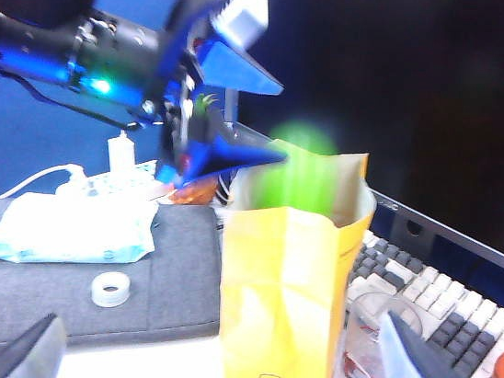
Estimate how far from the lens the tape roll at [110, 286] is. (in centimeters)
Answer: Somewhere near 56.0 cm.
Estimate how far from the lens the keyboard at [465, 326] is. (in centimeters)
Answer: Somewhere near 52.4 cm.
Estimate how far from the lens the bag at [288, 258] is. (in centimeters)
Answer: Somewhere near 30.6 cm.
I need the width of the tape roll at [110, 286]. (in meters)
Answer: Maybe 0.049 m.
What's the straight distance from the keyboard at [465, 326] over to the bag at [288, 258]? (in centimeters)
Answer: Looks like 34.8 cm.
